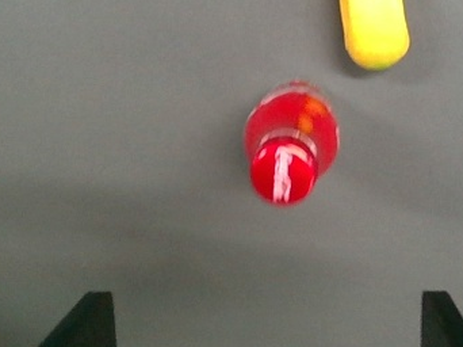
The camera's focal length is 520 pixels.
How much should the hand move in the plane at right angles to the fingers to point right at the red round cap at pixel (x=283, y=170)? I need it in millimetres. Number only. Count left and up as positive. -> [-5, 28]
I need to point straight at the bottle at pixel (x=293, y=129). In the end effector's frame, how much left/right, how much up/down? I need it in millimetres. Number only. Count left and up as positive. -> [-9, 41]
